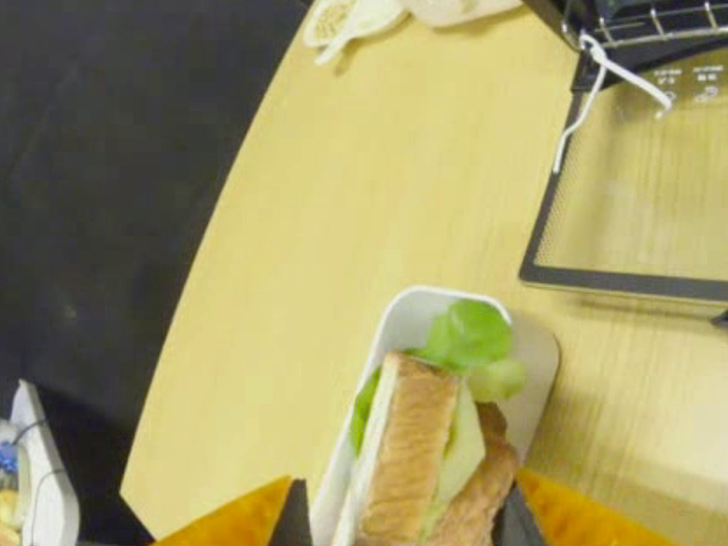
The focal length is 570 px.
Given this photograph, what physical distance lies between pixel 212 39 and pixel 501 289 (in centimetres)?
79.8

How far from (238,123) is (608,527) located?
915mm

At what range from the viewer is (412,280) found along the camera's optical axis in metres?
0.301

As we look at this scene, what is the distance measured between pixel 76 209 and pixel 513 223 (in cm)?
75.5

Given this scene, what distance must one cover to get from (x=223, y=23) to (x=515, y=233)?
0.793 metres

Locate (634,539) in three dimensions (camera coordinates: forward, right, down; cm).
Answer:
(9.6, 5.4, 6.3)

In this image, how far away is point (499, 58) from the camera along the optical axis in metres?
0.315

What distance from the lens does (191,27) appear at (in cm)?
81.8

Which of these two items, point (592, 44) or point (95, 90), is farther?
point (95, 90)

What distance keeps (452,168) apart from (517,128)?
0.148 ft

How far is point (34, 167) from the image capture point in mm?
757

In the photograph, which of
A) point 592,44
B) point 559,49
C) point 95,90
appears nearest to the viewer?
point 592,44

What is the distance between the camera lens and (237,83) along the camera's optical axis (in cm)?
88.6

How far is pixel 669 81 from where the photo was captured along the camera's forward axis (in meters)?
0.221

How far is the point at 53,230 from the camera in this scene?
0.797 metres

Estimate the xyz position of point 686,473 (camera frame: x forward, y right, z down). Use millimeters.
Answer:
(164, 110, 80)

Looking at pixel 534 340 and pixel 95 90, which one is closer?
pixel 534 340

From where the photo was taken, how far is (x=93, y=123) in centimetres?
78.7

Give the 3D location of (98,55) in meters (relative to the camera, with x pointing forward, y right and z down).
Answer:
(0.759, -0.413, -0.382)

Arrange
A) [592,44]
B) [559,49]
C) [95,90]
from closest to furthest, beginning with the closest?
[592,44] → [559,49] → [95,90]

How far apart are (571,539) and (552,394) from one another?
0.121 metres

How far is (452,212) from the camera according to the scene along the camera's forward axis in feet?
0.974
